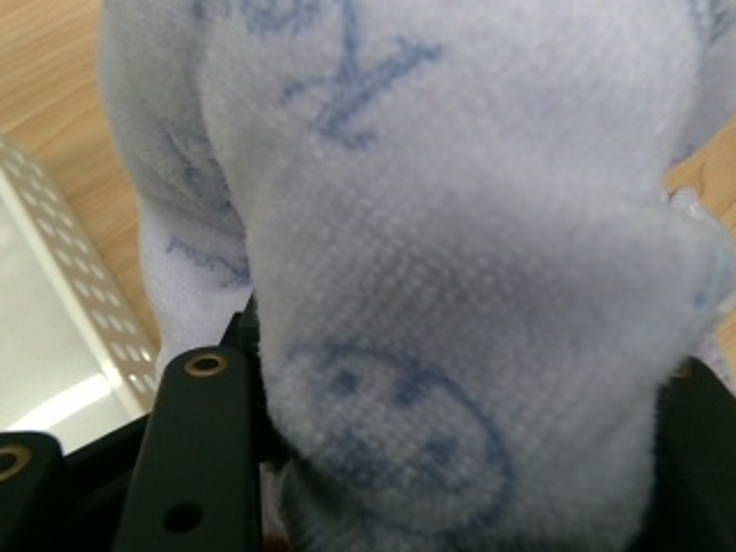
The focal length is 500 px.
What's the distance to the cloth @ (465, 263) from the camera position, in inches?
2.3 inches
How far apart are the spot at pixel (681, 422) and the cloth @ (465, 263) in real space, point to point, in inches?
1.6 inches
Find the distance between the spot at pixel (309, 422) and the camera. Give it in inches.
2.7 inches
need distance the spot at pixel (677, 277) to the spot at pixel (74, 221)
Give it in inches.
9.9 inches
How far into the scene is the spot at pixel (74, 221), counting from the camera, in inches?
9.3 inches
